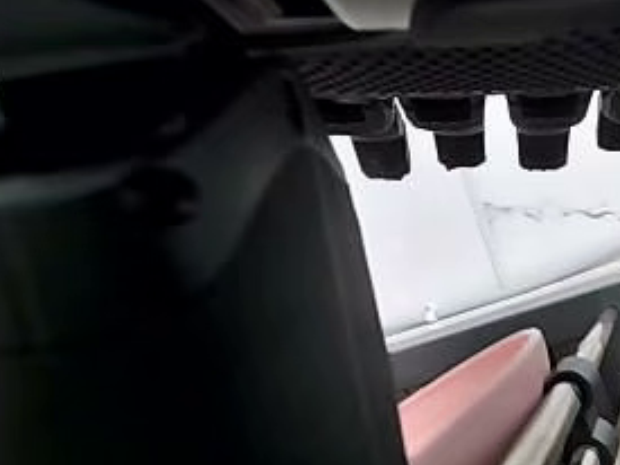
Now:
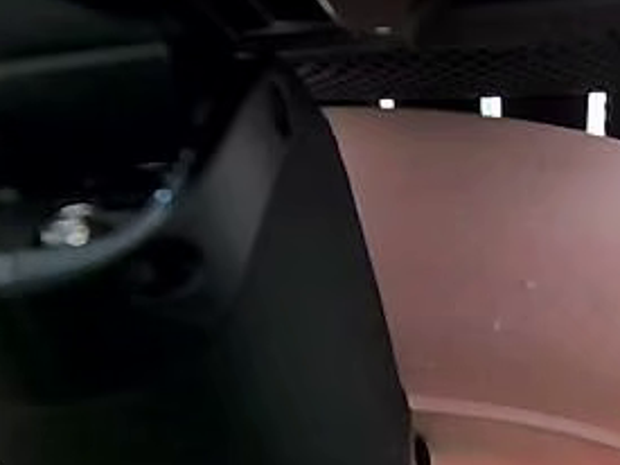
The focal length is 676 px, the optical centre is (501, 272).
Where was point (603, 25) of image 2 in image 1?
on the gripper
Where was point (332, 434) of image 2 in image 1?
on the gripper
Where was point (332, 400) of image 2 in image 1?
on the gripper
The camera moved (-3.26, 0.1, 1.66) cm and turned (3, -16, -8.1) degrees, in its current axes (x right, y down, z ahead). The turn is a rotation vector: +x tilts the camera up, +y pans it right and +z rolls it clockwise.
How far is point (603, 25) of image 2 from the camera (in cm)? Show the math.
Match in image 1: it moves with the camera, so can't triangulate
Depth ≈ 6.3 cm
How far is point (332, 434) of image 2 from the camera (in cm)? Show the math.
Match in image 1: it moves with the camera, so can't triangulate
Depth ≈ 6.2 cm
